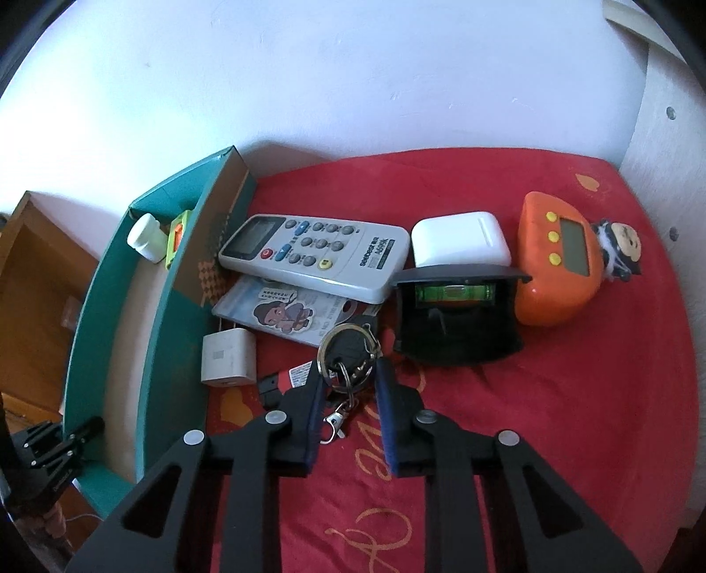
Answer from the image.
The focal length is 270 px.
In camera coordinates, the white case located at 461,235 has a depth of 14.4 cm.
Taking depth into account, the card located at 287,313 and point 288,141 are 18.0 cm apart.
The Euclidean distance from the orange timer located at 561,260 to the white case located at 461,235 measures 6.0 cm.
Of the card located at 287,313 and the black holder located at 454,318, the more distant from the viewpoint is the card.
The distance separating the red tube located at 287,378 and the grey remote located at 313,255 is roughly 7.4 cm.
Relative to the camera, the grey remote located at 313,255 sits at a depth of 16.3 cm.
